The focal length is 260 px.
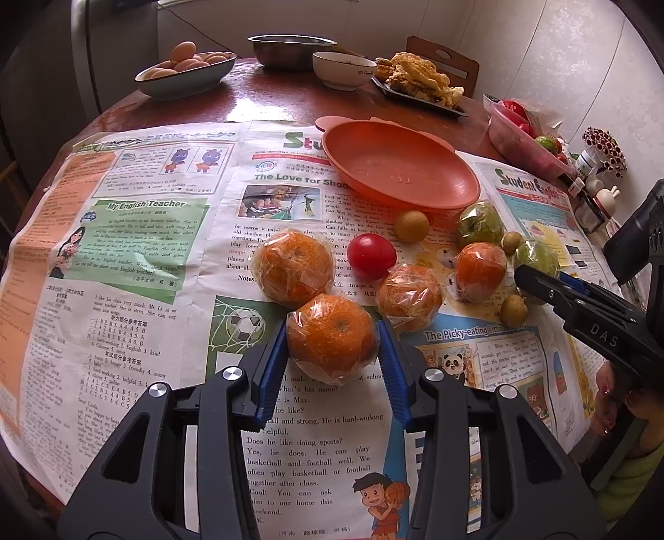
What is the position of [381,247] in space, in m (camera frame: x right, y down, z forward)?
(0.029, -0.011, 0.149)

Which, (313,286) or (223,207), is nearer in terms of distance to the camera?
(313,286)

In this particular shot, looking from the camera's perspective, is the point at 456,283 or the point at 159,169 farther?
the point at 159,169

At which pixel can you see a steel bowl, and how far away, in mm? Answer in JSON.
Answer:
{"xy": [290, 50], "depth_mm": 347}

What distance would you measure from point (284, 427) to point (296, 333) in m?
0.05

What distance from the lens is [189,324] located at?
0.12m

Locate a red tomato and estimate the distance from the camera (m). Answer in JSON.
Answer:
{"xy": [371, 256], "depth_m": 0.146}

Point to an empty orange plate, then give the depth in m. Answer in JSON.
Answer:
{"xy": [398, 165], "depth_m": 0.241}

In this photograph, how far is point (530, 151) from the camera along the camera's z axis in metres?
0.30

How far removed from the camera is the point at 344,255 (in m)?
0.17

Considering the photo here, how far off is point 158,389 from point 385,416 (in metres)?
0.11

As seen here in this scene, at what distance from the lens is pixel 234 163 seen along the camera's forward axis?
20.6 centimetres

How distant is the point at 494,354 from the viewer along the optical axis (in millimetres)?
147

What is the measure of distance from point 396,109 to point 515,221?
0.26 meters

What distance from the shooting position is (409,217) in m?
0.17

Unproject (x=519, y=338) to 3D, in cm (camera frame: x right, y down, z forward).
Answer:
(15.0, 5.8, 15.9)

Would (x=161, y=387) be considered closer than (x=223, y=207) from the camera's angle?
Yes

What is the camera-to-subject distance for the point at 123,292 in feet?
0.41

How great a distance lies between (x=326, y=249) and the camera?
0.14 meters

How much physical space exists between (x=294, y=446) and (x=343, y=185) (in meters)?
0.19

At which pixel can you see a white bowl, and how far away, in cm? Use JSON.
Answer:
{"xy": [342, 69], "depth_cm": 32.0}
